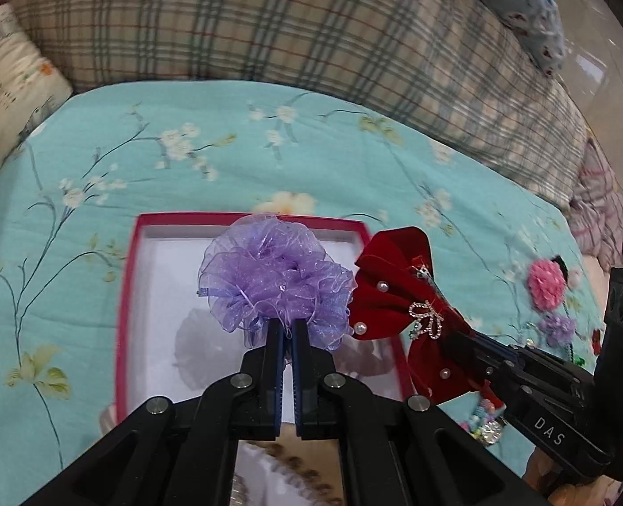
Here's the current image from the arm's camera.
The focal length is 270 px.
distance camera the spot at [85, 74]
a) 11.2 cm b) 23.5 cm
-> b) 23.5 cm
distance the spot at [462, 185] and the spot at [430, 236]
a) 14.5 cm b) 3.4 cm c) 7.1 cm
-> a) 14.5 cm
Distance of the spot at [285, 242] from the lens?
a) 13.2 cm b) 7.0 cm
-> a) 13.2 cm
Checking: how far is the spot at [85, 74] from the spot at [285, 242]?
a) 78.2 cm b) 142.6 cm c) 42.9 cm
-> c) 42.9 cm
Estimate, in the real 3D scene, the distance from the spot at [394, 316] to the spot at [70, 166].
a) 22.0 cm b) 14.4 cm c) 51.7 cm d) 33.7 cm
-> d) 33.7 cm
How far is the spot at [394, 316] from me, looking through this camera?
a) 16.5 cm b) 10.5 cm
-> a) 16.5 cm
